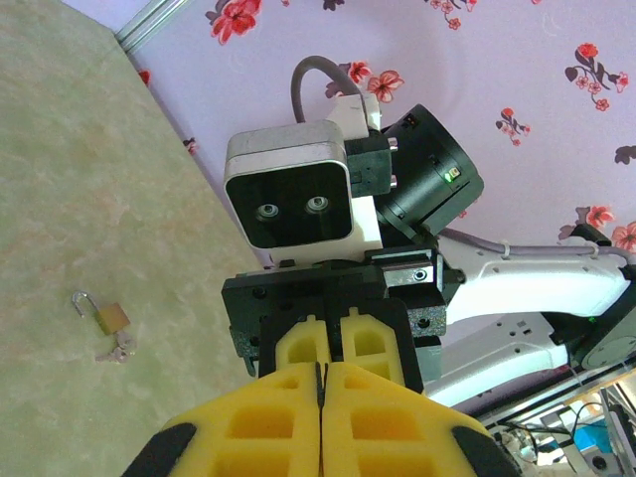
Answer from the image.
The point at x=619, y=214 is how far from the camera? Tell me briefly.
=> It's roughly 69.4 centimeters from the lens.
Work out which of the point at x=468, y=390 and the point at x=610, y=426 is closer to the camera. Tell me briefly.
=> The point at x=468, y=390 is in front.
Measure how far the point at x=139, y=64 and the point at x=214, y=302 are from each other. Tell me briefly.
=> Close to 57.6 centimeters.
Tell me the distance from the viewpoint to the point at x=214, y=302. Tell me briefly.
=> Roughly 54.0 centimeters from the viewpoint.
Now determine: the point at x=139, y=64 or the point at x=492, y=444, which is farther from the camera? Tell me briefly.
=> Probably the point at x=139, y=64.
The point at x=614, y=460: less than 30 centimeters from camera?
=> no
